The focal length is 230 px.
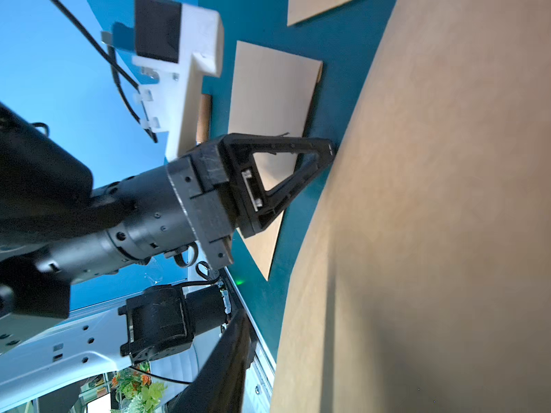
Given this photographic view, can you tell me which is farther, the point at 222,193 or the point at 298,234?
the point at 298,234

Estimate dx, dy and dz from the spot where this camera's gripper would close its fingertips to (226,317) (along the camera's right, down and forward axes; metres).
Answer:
(-0.086, 0.124, 0.301)

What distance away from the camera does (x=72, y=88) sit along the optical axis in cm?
44.1

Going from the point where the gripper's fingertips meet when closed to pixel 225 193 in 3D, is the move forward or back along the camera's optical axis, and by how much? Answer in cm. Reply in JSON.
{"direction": "forward", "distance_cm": 4.8}

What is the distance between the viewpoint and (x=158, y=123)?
0.160m

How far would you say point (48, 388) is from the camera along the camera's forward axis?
29.3 centimetres

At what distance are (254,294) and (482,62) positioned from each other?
32.1cm

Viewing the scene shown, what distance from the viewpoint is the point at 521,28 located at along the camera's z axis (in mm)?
84

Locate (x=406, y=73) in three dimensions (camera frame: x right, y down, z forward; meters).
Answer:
(0.073, -0.068, 0.121)

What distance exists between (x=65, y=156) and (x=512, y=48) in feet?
0.705

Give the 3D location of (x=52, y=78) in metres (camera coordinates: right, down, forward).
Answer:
(-0.400, -0.215, 0.422)

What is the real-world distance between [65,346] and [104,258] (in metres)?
0.234

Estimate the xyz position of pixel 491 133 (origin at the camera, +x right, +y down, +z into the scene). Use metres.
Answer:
(0.095, -0.030, 0.096)

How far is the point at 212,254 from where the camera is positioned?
0.148 m

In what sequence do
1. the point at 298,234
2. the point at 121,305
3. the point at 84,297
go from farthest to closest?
the point at 84,297
the point at 121,305
the point at 298,234

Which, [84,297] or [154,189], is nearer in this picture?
[154,189]

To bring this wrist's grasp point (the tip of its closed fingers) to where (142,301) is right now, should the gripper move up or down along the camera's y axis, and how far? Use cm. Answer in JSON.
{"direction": "down", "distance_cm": 7.8}

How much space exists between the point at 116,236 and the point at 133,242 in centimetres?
1.1

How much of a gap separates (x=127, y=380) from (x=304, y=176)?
779 millimetres

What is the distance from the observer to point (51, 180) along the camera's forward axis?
122 mm

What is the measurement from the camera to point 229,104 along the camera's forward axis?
34.0 centimetres

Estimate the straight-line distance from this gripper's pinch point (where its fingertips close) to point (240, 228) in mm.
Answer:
75

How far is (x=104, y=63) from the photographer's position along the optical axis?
44.3 centimetres

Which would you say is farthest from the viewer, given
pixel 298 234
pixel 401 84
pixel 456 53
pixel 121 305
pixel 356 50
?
pixel 121 305

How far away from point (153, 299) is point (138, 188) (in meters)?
0.254

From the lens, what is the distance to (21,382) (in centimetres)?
28.2

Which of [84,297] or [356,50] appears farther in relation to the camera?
[84,297]
